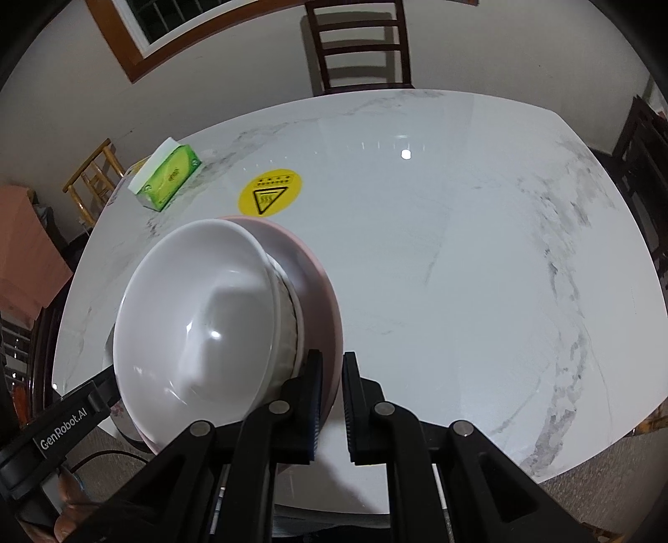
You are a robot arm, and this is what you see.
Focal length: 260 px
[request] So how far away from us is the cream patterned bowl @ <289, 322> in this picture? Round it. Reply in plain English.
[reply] Roughly 4 in.
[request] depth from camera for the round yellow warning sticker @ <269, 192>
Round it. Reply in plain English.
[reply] The camera is 14 in from the round yellow warning sticker @ <269, 192>.
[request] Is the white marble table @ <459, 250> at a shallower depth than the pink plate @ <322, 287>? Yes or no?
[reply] No
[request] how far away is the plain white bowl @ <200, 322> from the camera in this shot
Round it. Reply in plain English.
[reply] The plain white bowl @ <200, 322> sits about 6 in away.
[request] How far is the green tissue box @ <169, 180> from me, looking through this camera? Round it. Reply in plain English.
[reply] 15 in or so.
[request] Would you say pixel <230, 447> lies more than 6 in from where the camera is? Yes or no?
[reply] No
